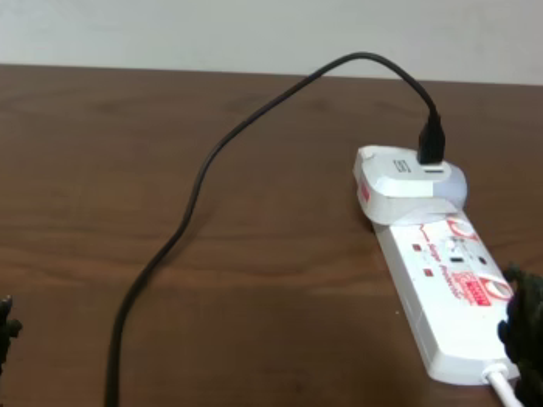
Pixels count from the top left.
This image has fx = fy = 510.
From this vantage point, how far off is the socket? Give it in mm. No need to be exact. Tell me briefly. Depth: 302 millimetres.
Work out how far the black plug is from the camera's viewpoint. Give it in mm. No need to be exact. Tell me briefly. Roughly 344 millimetres.
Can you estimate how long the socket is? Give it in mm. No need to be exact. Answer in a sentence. It measures roughly 157 millimetres.
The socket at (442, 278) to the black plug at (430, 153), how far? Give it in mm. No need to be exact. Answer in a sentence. It comes to 87 millimetres.
